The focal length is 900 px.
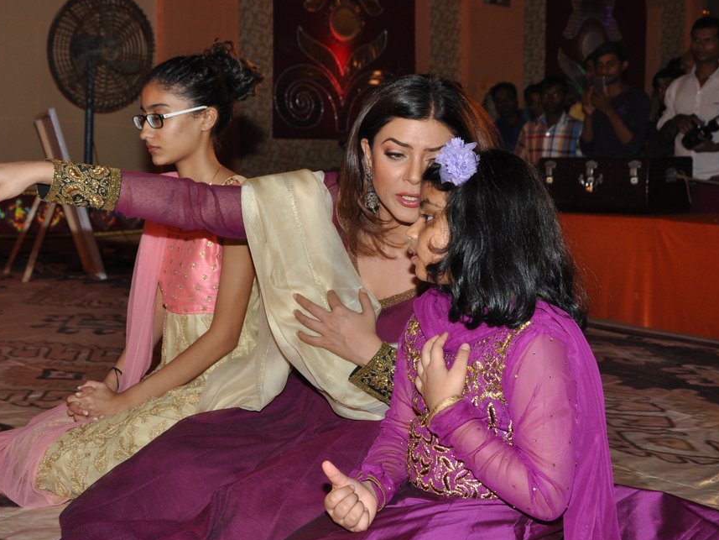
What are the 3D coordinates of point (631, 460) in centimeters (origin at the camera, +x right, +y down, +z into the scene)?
(89, 62, 301)

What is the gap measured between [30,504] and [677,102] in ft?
17.2

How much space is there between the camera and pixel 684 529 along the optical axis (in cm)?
184

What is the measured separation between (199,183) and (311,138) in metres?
7.51

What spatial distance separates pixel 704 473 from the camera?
9.57 ft

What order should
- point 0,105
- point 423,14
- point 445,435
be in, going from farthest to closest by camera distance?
1. point 423,14
2. point 0,105
3. point 445,435

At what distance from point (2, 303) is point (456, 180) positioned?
470 cm

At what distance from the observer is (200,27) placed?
8.62 metres

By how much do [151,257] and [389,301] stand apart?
78cm

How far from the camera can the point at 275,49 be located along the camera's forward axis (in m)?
9.25

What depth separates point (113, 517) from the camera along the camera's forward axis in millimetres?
2047

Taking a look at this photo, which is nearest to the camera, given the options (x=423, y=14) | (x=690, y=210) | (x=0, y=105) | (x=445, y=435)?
(x=445, y=435)

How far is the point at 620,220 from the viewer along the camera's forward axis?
5081 mm

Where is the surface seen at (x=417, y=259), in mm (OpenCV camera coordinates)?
(108, -19, 1698)

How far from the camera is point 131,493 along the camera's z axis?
2.08 m

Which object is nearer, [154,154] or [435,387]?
[435,387]

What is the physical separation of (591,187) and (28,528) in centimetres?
384

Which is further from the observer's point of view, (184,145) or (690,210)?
(690,210)

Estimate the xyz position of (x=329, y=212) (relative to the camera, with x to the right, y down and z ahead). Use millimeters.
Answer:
(-80, -151, 2384)

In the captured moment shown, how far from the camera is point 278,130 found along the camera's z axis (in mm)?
9330

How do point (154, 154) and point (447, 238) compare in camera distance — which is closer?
point (447, 238)

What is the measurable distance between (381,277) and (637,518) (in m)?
0.91

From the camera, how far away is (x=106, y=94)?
837 centimetres
